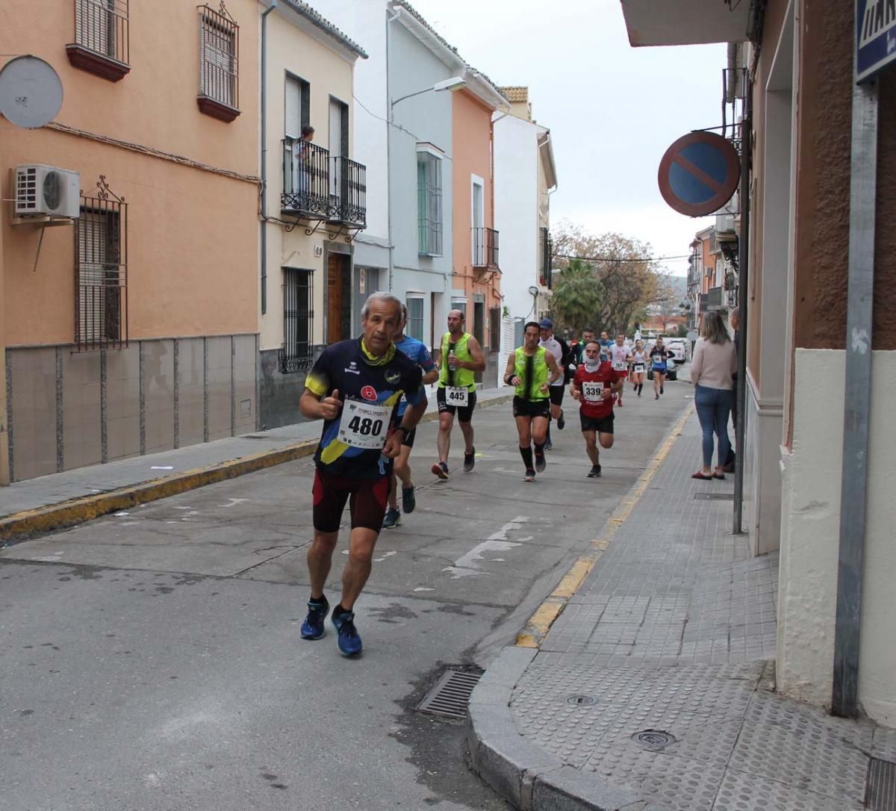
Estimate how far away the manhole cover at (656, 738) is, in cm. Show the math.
Endpoints: (632, 739), (675, 739)
True size ≈ 16.2 cm
Size in the image = 675 − 632 = 43 px
Focal length ≈ 1030 px
Depth = focal length × true size ÷ size in the image = 1030 × 16.2 ÷ 43 = 388.0 cm
